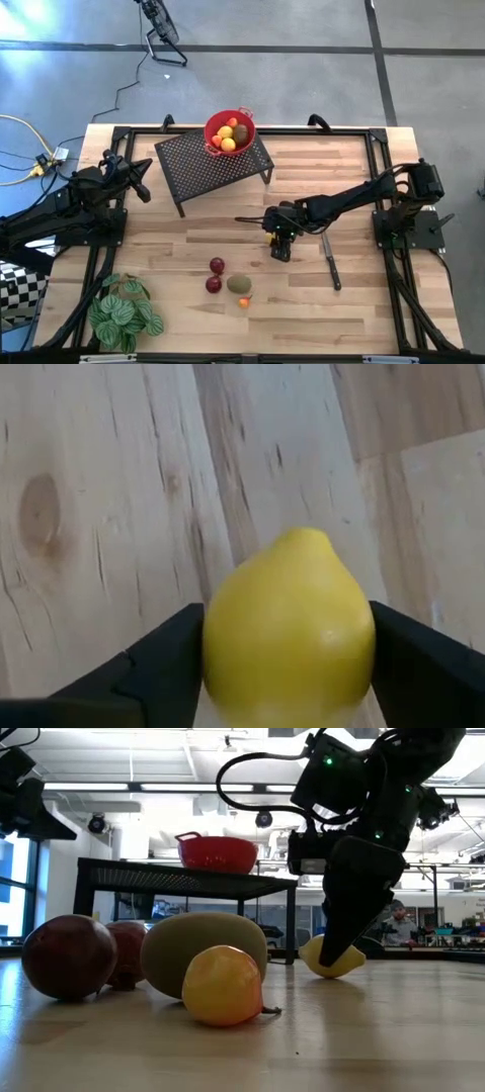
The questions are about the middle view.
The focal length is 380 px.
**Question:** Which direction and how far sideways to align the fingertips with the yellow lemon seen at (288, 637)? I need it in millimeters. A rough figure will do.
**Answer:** left: 3

